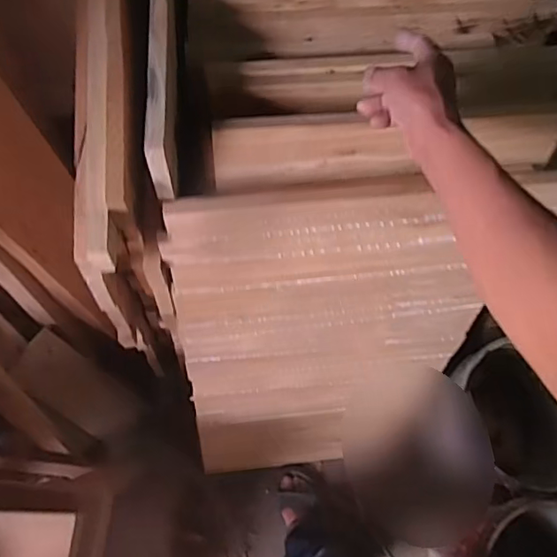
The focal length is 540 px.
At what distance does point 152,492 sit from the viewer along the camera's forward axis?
1.365 metres

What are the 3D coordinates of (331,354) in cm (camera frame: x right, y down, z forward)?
(8.7, 12.2, 92.9)

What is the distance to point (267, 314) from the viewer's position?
0.787m

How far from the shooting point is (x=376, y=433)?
1.362 meters

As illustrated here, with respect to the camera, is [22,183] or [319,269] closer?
[319,269]

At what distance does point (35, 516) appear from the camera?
0.824 m

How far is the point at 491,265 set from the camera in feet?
1.370

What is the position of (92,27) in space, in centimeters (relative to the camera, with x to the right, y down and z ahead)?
(-23.3, -31.5, 63.0)

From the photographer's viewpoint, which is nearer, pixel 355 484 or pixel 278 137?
pixel 278 137

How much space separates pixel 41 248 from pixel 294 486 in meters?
0.811

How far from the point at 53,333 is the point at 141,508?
1.551 feet

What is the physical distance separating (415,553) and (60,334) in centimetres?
95.7

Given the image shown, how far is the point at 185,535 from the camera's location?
1.353 m

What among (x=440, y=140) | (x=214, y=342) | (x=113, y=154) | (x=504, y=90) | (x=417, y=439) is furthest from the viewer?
(x=417, y=439)

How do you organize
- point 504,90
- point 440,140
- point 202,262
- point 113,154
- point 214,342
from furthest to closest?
point 214,342 → point 504,90 → point 202,262 → point 113,154 → point 440,140

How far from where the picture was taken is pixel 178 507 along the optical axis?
1.366 metres

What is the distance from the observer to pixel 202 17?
670 mm

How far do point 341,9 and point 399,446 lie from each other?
1.036 meters

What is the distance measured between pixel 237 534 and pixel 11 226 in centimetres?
88.8

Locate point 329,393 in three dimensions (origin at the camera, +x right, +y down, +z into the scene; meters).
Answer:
(0.100, 0.221, 1.114)

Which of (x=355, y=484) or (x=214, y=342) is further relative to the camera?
(x=355, y=484)

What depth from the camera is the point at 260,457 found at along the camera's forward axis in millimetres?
1333

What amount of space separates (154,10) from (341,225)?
13.07 inches
